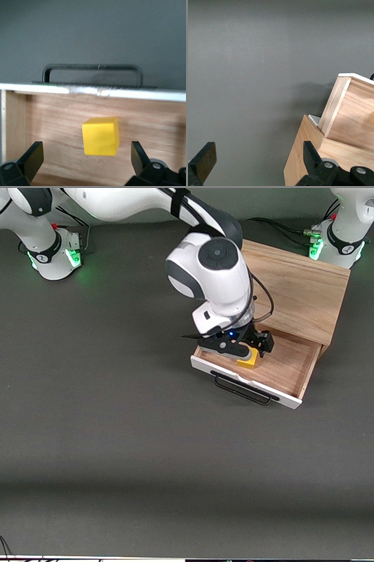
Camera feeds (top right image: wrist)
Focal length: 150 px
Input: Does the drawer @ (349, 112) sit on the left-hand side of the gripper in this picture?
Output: Nope
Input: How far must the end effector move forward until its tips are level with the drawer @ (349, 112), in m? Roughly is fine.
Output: 0.31
